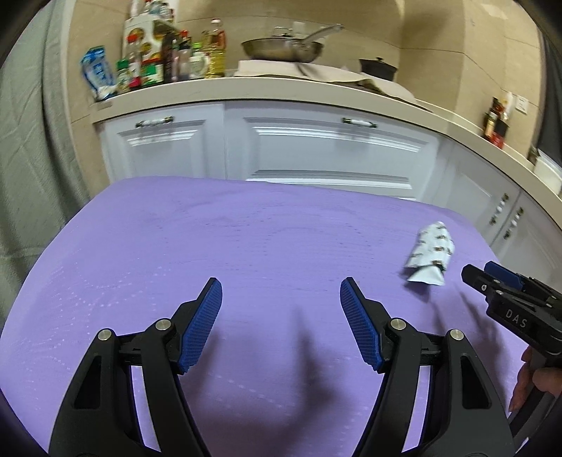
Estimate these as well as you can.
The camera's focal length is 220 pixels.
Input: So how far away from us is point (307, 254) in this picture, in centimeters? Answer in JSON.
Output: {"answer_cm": 24.1}
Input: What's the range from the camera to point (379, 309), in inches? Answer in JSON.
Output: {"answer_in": 3.4}
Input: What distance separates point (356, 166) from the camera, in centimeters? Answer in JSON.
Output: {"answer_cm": 68.0}
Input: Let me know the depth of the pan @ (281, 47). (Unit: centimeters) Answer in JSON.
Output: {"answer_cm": 54.4}
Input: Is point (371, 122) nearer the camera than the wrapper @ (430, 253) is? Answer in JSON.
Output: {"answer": false}
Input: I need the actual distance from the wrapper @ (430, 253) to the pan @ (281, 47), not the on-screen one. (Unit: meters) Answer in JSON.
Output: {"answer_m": 0.737}
